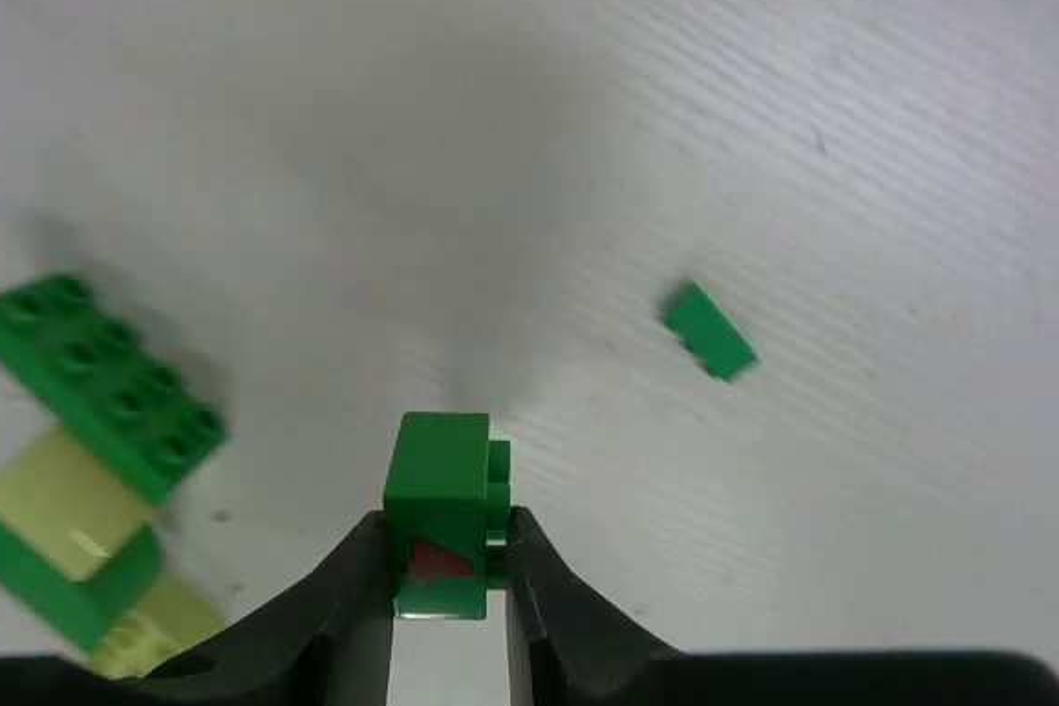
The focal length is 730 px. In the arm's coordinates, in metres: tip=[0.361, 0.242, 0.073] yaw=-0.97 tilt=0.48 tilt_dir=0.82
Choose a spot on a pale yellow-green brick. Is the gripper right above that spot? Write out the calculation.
Pale yellow-green brick: at (57, 498)
Spot straight below the gripper: (452, 524)
Gap right in the picture ~ -0.098 m
Gap up in the picture ~ -0.005 m (as if seen from straight overhead; perspective puts the point's pixel above the landing spot)
Picture right, in the arm's axes = (cos(yaw), sin(yaw)) = (cos(-0.97), sin(-0.97)) = (0.565, -0.825)
Picture up, in the arm's axes = (-sin(yaw), cos(yaw)) = (0.825, 0.565)
Move = gap right * picture right + gap up * picture up = -0.098 * (0.565, -0.825) + (-0.005) * (0.825, 0.565) = (-0.059, 0.078) m
Target = tip + move = (0.361, 0.242) + (-0.059, 0.078) = (0.302, 0.320) m
Distance to move = sqrt((-0.059)**2 + 0.078**2) = 0.098 m
Lined up (within 0.02 m)? 0.098 >= 0.02, so no
